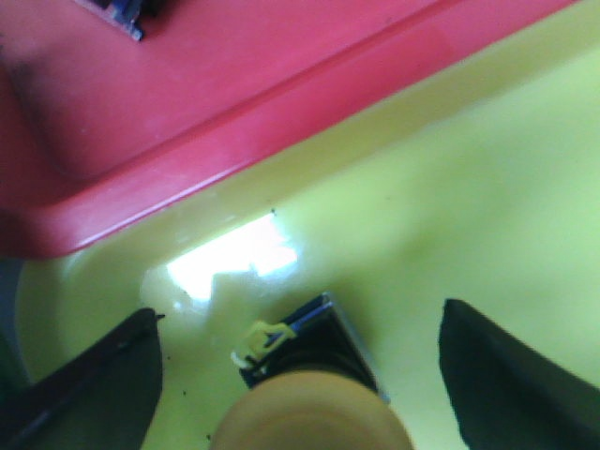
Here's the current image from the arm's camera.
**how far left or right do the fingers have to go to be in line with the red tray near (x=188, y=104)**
Roughly 3.8 cm left.

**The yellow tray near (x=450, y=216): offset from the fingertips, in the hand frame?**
About 4.8 cm right, 1.8 cm up and 4.1 cm forward.

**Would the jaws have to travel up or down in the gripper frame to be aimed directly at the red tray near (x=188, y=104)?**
In the gripper's frame, pointing straight at the red tray near (x=188, y=104) requires the gripper to move up.

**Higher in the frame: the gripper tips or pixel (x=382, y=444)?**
The gripper tips are higher in the frame.

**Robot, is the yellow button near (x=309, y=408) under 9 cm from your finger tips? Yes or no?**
Yes.

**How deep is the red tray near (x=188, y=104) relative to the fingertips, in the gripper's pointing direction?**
Approximately 5.9 cm.

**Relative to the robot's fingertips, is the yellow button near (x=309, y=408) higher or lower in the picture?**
The yellow button near (x=309, y=408) is lower in the picture.

